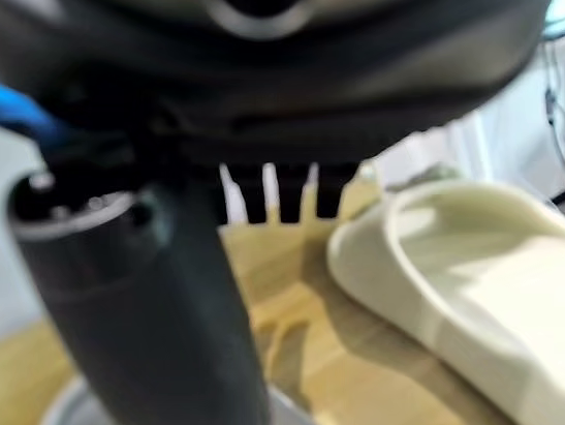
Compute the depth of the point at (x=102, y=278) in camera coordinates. It's roughly 5.5 cm from the lens.
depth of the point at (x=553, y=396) 10.2 cm or so.
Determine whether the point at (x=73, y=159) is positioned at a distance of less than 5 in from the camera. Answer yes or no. Yes.
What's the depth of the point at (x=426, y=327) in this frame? It's roughly 15.8 cm from the lens.
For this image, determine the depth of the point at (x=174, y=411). 7.3 cm or so.
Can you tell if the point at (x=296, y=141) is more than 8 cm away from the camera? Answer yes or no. No.
